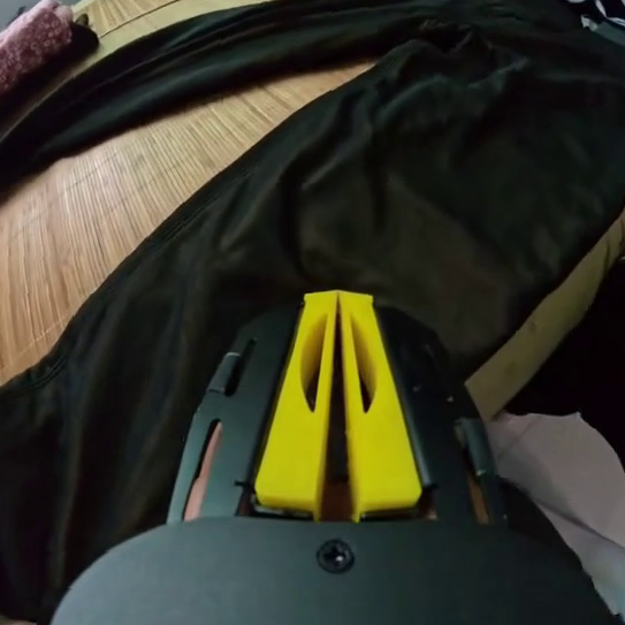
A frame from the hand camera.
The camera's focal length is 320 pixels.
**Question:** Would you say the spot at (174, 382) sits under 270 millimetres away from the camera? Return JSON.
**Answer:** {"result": true}

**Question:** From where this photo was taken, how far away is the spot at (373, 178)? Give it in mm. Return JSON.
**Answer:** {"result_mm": 203}

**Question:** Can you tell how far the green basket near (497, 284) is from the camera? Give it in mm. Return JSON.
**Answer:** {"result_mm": null}

